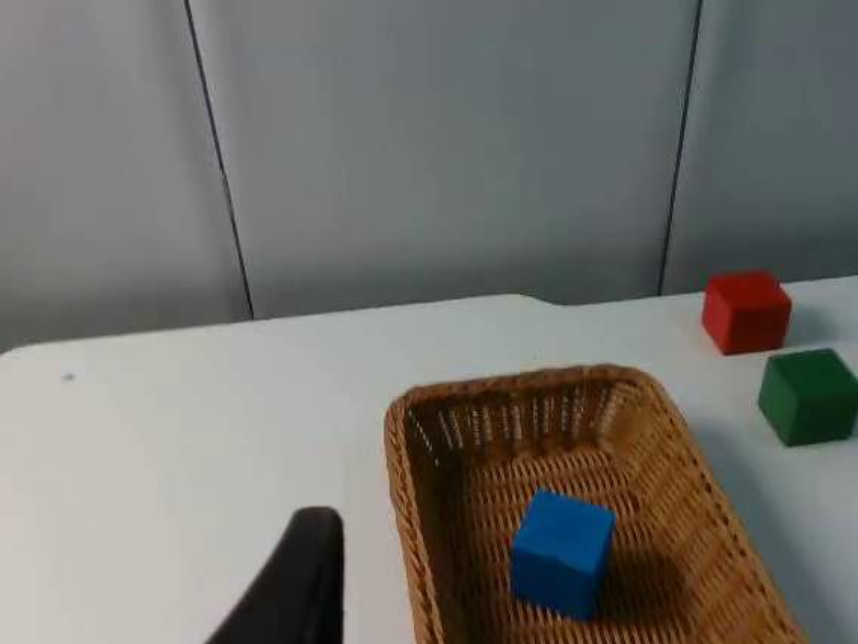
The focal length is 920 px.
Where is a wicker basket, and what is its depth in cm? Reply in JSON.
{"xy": [594, 434], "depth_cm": 68.4}
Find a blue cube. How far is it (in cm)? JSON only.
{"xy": [561, 544], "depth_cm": 54.9}
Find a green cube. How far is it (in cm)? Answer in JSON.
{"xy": [808, 389], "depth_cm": 66.2}
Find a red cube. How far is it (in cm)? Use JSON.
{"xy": [745, 303], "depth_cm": 75.0}
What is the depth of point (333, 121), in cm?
80.2
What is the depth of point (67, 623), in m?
0.611
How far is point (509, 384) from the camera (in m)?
0.665
